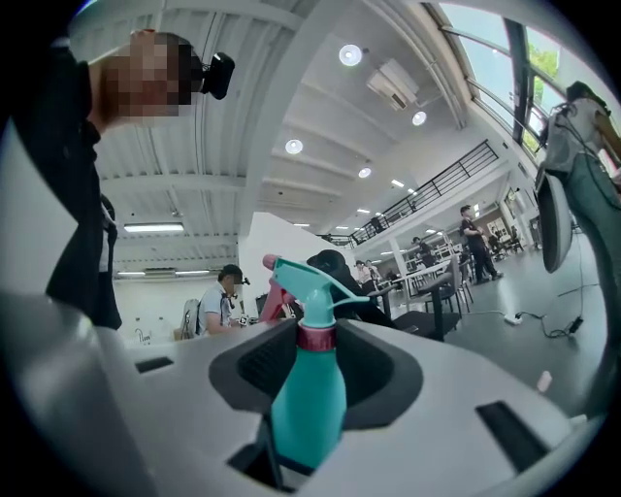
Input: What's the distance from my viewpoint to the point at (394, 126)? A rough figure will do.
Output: I'd say 413 centimetres.
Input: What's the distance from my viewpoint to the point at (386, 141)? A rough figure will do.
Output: I'd say 480 centimetres.
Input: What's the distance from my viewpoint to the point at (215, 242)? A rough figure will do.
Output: I'd say 325 centimetres.
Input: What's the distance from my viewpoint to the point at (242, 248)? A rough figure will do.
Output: I'd say 311 centimetres.
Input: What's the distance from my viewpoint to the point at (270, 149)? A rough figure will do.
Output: I'd say 136 centimetres.
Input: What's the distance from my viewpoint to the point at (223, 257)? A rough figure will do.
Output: I'd say 462 centimetres.
